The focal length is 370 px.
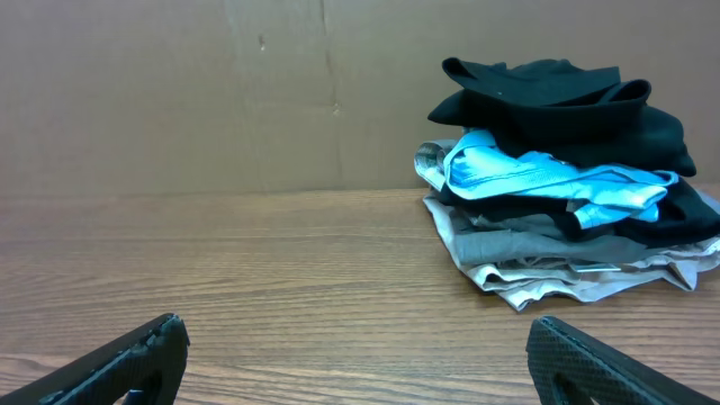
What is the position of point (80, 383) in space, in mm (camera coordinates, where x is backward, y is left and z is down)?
(-60, 46, 30)

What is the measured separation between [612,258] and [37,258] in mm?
721

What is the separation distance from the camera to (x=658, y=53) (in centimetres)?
51.5

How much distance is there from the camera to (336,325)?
1.158ft

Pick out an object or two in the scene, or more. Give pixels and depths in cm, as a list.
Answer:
- plain brown wall (170,90): 60.3 cm

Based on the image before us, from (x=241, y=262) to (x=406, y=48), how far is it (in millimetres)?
386

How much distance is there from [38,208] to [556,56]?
93.4cm

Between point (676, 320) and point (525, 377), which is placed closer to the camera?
point (525, 377)

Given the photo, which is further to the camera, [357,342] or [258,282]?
[258,282]

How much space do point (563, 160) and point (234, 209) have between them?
0.488 metres

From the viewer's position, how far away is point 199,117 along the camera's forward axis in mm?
619

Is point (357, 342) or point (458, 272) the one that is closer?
point (357, 342)

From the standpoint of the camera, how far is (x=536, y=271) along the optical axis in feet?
1.150

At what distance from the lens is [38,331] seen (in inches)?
14.85

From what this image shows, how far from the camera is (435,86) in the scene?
56.3 cm

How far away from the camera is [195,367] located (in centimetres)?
31.9

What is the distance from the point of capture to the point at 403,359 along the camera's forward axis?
0.311 m

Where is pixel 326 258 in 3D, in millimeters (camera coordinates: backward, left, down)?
(-460, 38, 72)
